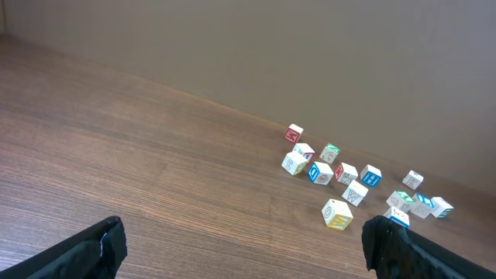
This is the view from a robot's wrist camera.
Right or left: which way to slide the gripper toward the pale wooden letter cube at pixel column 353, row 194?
right
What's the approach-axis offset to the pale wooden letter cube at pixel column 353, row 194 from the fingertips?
0.280 meters
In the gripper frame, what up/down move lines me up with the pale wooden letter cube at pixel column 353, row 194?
down: 0.205 meters
